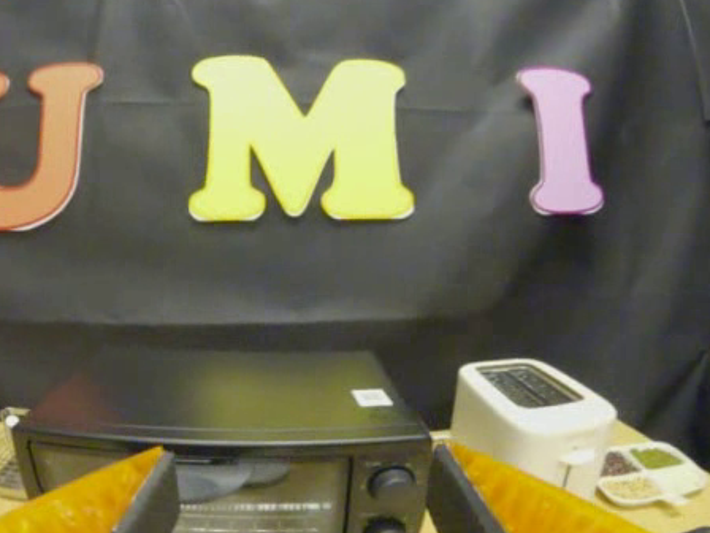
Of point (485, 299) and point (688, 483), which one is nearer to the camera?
point (688, 483)

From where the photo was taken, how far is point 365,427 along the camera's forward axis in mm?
374

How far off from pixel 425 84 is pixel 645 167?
19.30 inches

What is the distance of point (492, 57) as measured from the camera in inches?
33.83

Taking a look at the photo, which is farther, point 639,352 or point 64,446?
point 639,352

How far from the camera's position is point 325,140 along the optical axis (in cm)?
79.1

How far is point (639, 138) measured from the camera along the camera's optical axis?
91.4cm

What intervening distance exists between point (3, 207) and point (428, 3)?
840mm

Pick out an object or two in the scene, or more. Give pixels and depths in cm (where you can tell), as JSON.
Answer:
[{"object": "small divided dish", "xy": [648, 473], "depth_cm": 53.9}, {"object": "white pop-up toaster", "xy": [531, 416], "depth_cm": 45.0}, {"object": "small wire basket", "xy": [2, 452]}, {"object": "black toaster oven", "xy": [243, 468], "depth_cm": 33.4}]

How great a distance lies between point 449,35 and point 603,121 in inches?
13.51

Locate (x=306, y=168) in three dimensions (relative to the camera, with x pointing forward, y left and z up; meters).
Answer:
(0.778, 0.072, 0.171)

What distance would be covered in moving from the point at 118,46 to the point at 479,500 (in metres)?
0.88

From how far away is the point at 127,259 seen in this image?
701 mm

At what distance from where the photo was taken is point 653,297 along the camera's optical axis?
2.995 feet

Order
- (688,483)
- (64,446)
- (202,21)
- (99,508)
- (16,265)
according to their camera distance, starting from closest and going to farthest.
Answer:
1. (99,508)
2. (64,446)
3. (688,483)
4. (16,265)
5. (202,21)

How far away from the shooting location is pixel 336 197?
2.564 ft

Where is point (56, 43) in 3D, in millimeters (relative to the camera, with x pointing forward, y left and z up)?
(690, 490, 434)

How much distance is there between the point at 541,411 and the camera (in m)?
0.46
